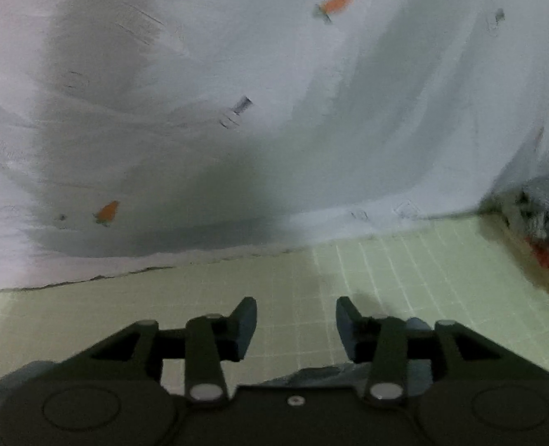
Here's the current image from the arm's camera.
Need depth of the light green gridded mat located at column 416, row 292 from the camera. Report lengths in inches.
13.3
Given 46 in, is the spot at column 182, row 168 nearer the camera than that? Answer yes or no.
yes
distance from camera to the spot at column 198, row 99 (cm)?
42.7
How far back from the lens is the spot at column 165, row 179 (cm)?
48.0
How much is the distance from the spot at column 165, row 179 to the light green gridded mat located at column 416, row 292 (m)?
0.408
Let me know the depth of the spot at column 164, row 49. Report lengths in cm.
38.3
